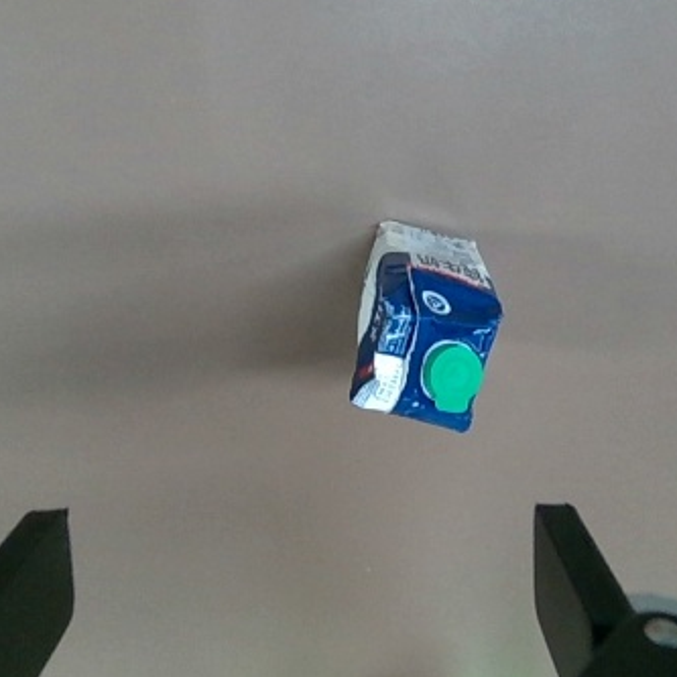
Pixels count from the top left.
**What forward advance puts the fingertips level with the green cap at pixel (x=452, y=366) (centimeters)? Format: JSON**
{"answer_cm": 24.6}

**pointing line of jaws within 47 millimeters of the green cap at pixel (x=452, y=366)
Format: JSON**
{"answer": false}

